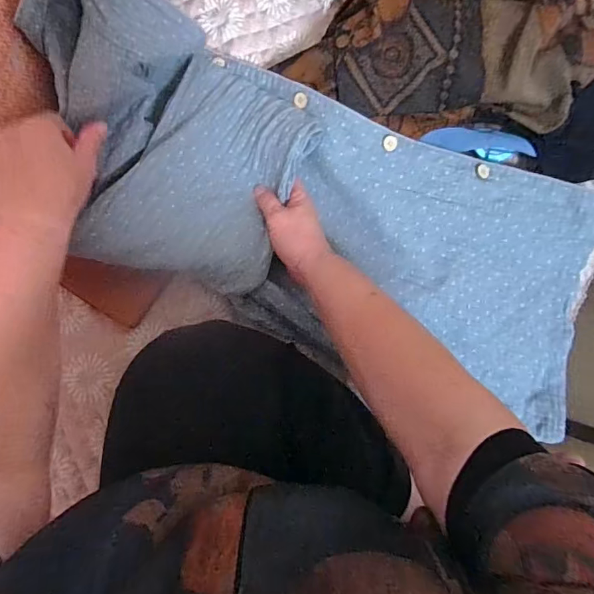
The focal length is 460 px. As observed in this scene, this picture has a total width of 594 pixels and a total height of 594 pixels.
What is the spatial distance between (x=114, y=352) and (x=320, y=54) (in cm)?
42.2

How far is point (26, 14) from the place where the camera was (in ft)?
1.277

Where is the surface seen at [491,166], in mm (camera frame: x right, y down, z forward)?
(229, -155, 555)

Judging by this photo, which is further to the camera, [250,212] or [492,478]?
[250,212]

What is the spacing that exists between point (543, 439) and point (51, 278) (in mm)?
576

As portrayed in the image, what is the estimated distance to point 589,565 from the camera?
0.245 metres

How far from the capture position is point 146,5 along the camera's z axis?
425 millimetres

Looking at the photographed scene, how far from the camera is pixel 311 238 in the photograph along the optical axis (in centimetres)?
48.6

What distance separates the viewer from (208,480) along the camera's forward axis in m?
0.331

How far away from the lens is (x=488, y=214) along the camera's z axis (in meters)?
0.556

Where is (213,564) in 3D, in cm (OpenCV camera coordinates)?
(-4.9, 15.5, 27.2)

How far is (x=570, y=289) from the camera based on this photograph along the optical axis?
0.603 m

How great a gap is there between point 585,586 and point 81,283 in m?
0.509

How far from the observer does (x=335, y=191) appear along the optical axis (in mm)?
549

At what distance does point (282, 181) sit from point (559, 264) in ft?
1.174

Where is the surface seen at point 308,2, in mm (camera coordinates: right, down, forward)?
(14, -380, 573)

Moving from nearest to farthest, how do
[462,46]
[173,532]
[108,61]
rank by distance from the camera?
[173,532], [108,61], [462,46]

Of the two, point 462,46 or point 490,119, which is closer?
point 462,46

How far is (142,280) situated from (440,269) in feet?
1.169

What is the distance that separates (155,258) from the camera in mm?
477

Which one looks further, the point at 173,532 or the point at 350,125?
the point at 350,125

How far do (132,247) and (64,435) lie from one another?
9.49 inches

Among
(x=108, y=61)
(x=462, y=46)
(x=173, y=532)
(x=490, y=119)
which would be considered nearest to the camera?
(x=173, y=532)
